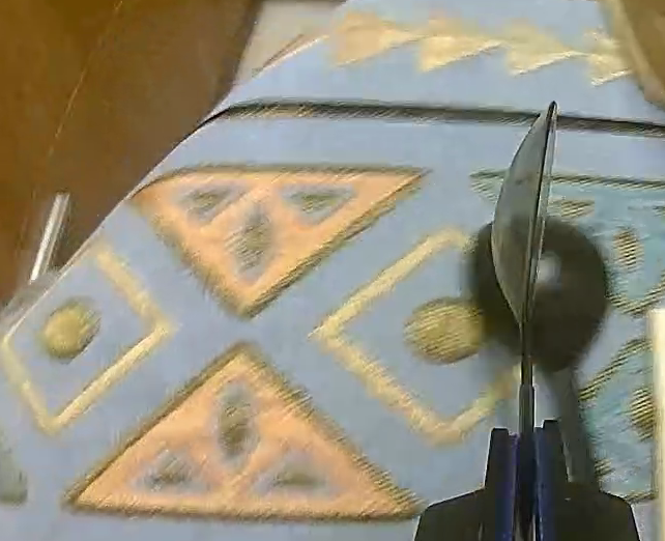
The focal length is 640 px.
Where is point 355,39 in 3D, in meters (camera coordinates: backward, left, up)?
(-0.184, -0.004, 0.069)

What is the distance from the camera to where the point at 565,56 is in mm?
181

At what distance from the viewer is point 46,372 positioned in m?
0.150

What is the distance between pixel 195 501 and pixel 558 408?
8.8cm

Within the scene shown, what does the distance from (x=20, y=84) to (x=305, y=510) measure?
0.485 meters

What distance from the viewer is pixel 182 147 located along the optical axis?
0.567ft

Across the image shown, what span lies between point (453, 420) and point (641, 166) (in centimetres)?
9.2

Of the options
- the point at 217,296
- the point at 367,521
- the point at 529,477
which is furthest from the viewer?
the point at 217,296

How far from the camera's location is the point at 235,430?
0.469 feet

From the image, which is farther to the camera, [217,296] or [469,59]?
[469,59]

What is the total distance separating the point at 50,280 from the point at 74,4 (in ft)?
1.594

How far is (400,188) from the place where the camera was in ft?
0.539

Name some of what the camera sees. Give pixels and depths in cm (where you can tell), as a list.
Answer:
- patterned cloth (239, 413): 14.4 cm
- black spoon (558, 286): 15.1 cm
- clear grey plastic spoon (528, 216)

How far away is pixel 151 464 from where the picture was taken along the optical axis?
141mm

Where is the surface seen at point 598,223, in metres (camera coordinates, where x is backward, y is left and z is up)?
(-0.159, -0.070, 0.013)

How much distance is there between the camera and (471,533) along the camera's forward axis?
9.0 cm

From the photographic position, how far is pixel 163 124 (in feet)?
2.703
